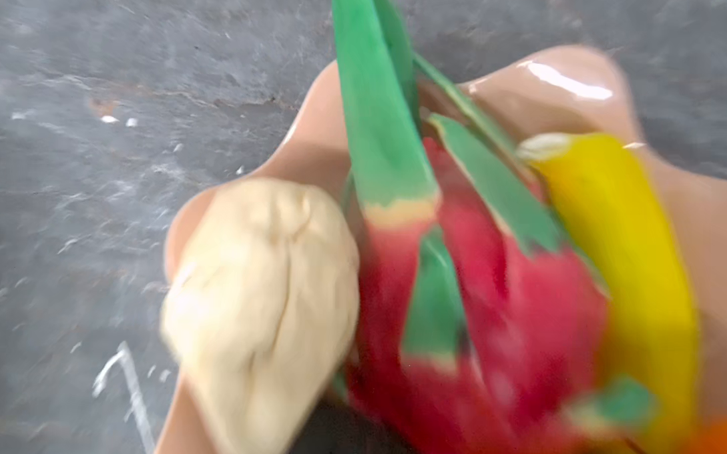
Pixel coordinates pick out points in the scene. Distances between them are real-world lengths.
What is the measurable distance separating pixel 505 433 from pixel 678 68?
24.3cm

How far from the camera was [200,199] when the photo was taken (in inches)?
6.81

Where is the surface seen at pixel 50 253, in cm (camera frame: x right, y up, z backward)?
(-17.0, -1.3, -21.4)

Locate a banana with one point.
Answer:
[615,254]

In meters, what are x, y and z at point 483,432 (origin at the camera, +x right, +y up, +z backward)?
(0.034, -0.058, -0.146)

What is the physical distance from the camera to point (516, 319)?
143 millimetres

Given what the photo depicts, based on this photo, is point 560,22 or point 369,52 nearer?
point 369,52

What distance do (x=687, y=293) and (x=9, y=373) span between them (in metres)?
0.30

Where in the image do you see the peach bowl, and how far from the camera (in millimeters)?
(565,74), 207 millimeters

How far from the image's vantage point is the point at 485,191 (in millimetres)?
152

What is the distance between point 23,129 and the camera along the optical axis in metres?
0.23

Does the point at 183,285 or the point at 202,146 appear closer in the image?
the point at 183,285

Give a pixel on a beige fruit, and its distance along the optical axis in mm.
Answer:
(268, 311), 126 mm

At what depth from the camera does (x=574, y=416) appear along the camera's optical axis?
0.482 feet

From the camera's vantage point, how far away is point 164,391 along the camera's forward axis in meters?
0.21

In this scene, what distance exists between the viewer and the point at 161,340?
0.21 meters

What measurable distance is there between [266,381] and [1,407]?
6.76 inches

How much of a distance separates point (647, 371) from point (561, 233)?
6.9cm

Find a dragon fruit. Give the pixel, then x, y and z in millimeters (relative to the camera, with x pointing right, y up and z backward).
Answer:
(489, 337), at (35, -31, -143)

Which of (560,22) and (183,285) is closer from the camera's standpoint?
(183,285)

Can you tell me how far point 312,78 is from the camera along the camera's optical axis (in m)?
0.26
